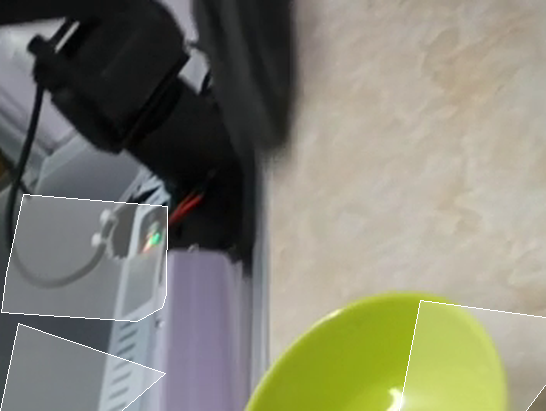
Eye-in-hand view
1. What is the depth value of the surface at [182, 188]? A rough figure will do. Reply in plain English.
It's about 533 millimeters away.
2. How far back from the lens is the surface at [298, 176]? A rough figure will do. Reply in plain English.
It's roughly 483 millimeters from the lens.
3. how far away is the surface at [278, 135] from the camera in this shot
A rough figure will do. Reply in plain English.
96 millimeters, roughly.
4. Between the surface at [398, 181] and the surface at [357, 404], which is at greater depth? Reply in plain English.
The surface at [398, 181].
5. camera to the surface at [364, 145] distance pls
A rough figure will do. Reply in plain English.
Roughly 459 millimeters.
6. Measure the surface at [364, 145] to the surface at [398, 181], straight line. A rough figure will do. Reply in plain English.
Best guess: 47 millimeters.
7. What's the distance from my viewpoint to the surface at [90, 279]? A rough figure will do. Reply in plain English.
It's roughly 574 millimeters from the lens.
